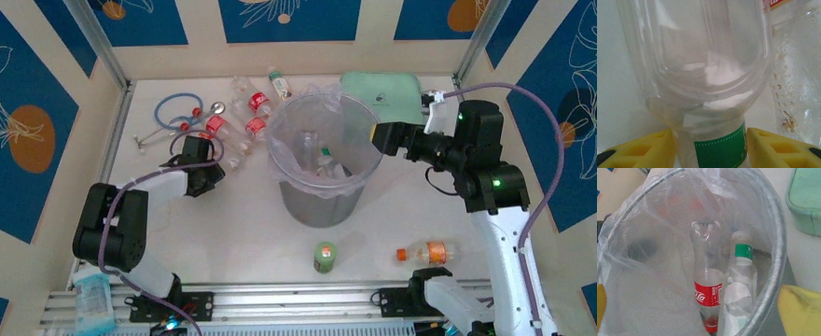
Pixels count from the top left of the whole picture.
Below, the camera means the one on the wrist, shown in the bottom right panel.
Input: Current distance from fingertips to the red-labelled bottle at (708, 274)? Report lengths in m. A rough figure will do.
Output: approximately 0.28 m
